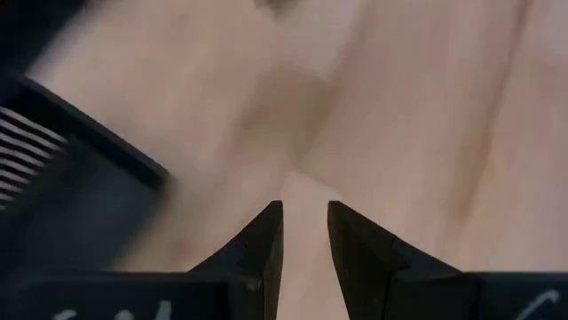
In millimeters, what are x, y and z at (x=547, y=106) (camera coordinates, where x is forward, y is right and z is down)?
(235, 217, -47)

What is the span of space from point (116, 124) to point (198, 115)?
0.057m

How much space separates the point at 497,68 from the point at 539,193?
0.106m

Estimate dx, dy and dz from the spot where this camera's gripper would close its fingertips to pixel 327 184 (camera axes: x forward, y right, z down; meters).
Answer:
(0.097, 0.021, -0.003)

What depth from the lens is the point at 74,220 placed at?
18.6 centimetres

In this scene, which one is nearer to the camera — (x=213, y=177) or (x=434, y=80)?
(x=213, y=177)

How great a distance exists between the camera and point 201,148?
0.204m

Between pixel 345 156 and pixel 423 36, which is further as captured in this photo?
pixel 423 36

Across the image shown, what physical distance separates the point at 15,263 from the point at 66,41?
0.156 m

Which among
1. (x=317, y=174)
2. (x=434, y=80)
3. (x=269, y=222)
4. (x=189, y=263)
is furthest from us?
(x=434, y=80)

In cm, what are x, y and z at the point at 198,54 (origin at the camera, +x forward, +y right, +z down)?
(22.0, -6.5, -8.3)

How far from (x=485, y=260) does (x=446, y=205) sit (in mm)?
45

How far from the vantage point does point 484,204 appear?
0.212m

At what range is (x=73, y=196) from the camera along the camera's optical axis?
0.622 feet

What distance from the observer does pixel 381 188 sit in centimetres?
20.8

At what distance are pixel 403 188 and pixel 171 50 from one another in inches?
7.94

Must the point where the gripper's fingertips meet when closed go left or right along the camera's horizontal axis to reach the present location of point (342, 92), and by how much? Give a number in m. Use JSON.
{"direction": "right", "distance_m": 0.035}

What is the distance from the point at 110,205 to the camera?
0.191 metres

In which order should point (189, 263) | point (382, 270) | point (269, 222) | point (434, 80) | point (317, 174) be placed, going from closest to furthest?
1. point (382, 270)
2. point (269, 222)
3. point (189, 263)
4. point (317, 174)
5. point (434, 80)

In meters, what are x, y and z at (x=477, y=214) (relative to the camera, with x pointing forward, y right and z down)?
(0.210, 0.142, 0.038)

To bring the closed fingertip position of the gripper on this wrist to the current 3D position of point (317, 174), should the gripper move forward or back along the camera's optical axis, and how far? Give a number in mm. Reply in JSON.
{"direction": "forward", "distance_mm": 98}

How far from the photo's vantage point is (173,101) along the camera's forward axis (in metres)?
0.209

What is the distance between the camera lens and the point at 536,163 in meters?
0.223

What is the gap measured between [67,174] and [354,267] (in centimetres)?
20.1

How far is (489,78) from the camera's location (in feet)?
0.775

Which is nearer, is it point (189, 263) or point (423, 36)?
point (189, 263)

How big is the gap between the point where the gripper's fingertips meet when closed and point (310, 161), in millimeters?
102
